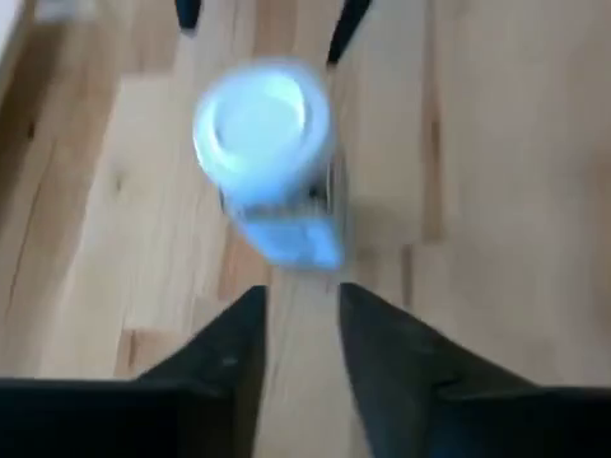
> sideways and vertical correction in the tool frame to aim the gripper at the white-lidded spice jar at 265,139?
The gripper should go 0.9 cm left and 3.9 cm up.
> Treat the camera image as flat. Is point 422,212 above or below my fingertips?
Point 422,212 appears above the fingertips in the camera image.
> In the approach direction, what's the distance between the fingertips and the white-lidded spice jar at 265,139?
3.2 cm along the approach axis.
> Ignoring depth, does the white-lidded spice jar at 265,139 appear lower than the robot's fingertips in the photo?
No.
